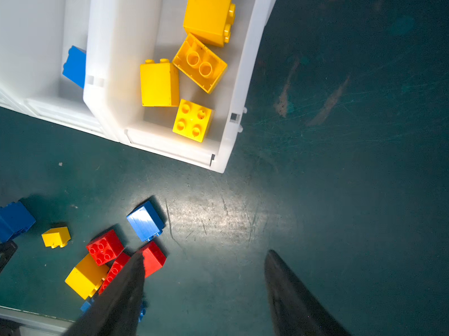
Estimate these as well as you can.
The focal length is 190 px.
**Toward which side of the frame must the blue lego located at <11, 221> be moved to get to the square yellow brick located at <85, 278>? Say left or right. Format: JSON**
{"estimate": "right"}

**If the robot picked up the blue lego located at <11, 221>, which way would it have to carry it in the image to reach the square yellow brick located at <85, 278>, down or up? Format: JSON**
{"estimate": "down"}

